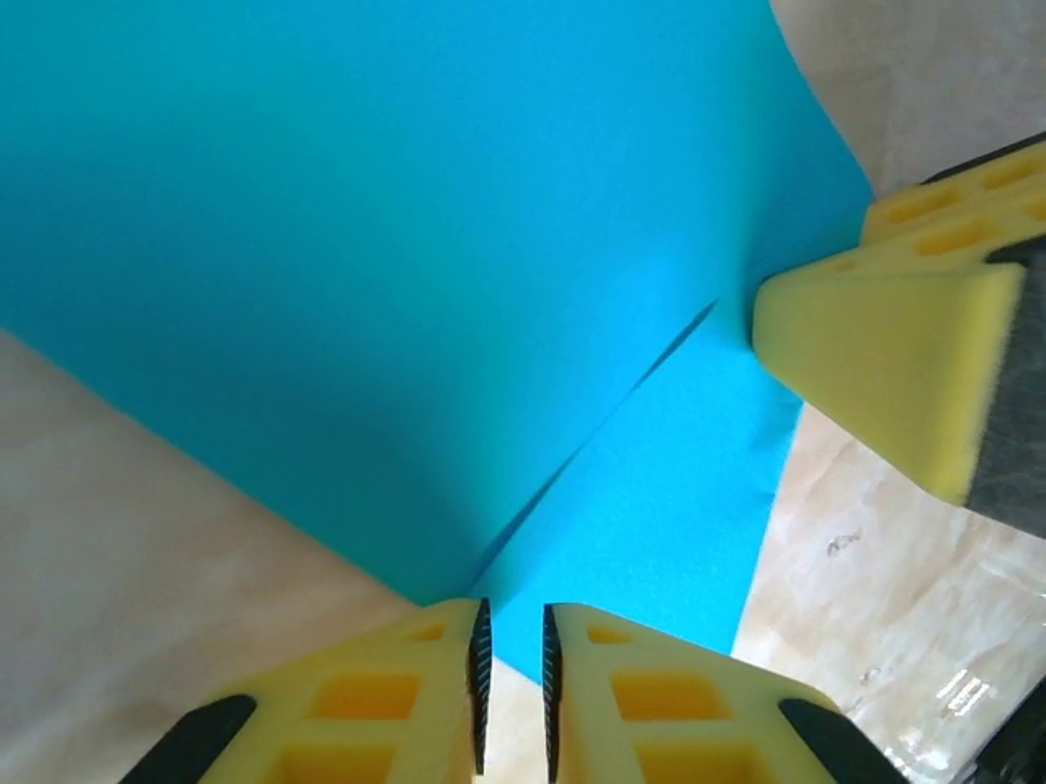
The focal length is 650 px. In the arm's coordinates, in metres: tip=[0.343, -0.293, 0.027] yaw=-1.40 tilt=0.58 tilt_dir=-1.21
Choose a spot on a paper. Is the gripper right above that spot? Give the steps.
Paper: pixel (409, 278)
Where the gripper would land: (480, 592)
Error right in the picture ≈ -0.010 m
Error up in the picture ≈ 0.050 m
Picture right, in the arm's axes = (cos(yaw), sin(yaw)) = (cos(-1.40), sin(-1.40)) = (0.170, -0.985)
Picture up, in the arm's axes = (-sin(yaw), cos(yaw)) = (0.985, 0.170)
Move = error right × picture right + error up × picture up = -0.010 × (0.170, -0.985) + 0.050 × (0.985, 0.170) = (0.048, 0.018) m
Target = tip + move = (0.343, -0.293) + (0.048, 0.018) = (0.391, -0.275) m
Distance to move = √(0.048² + 0.018²) = 0.051 m
Lined up (within 0.02 m)? 0.051 ≥ 0.02, so no
